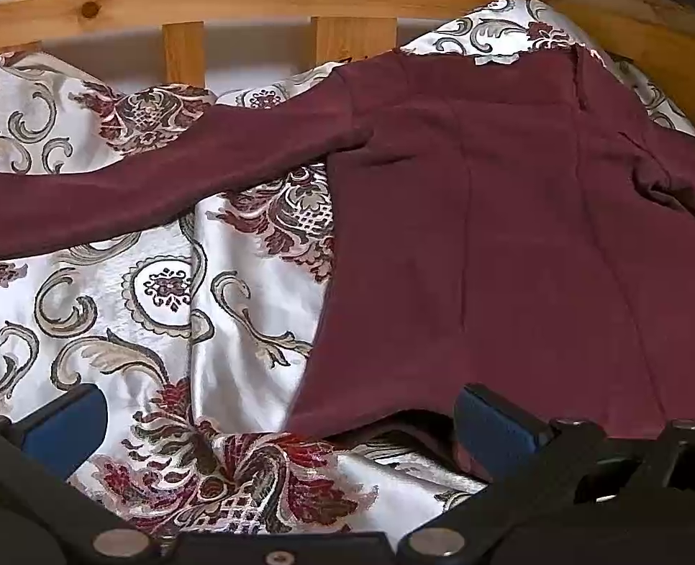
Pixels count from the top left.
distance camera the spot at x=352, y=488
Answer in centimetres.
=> 22 cm
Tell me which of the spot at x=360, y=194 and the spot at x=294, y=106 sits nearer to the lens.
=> the spot at x=360, y=194
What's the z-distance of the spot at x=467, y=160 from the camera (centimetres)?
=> 49 cm
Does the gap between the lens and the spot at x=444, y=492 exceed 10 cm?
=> yes
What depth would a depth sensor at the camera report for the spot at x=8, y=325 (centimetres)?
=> 30 cm
